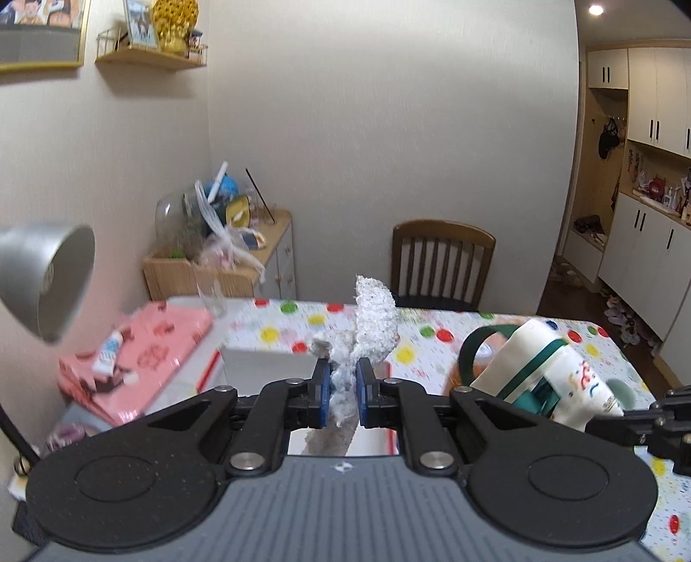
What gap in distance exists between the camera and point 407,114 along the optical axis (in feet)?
3.634

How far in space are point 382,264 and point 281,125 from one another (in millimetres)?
735

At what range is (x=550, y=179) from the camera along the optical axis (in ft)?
3.835

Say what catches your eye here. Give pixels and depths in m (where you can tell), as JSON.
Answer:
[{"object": "chair", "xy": [440, 263], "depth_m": 1.391}, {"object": "white box", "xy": [268, 365], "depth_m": 0.497}, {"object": "pink folded cloth", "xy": [143, 350], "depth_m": 0.599}, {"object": "white fluffy cloth", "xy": [374, 317]}]

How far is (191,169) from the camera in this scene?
41.37 inches

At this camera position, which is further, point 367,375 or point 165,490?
point 367,375

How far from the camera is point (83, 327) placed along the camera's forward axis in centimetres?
56.7

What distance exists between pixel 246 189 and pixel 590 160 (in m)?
3.062

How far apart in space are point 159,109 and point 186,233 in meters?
0.419

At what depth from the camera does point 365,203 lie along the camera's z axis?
129.8 centimetres

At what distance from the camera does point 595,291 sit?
2233 mm

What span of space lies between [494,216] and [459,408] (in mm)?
1398

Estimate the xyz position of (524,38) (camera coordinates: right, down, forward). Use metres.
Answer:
(0.754, -1.030, 0.877)

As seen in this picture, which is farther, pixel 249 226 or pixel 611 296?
pixel 611 296

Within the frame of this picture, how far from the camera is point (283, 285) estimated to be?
4.000ft

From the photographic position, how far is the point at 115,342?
0.595 meters

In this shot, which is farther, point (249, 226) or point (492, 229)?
point (492, 229)

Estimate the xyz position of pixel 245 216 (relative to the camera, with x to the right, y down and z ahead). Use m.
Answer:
(-0.347, -0.252, 1.106)
